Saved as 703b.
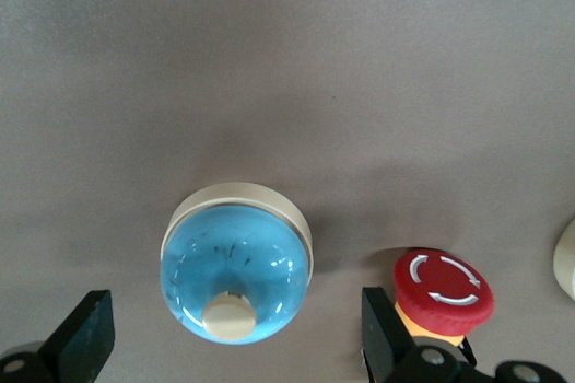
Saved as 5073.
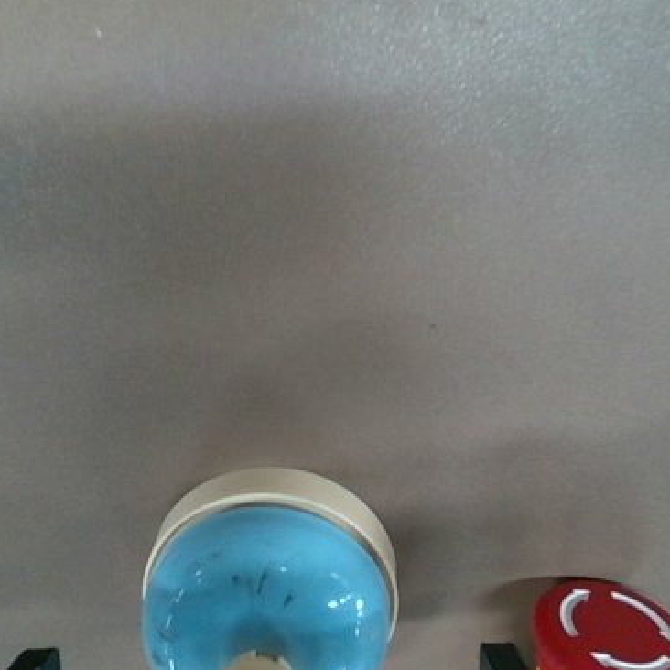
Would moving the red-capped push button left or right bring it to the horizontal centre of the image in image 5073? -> Left
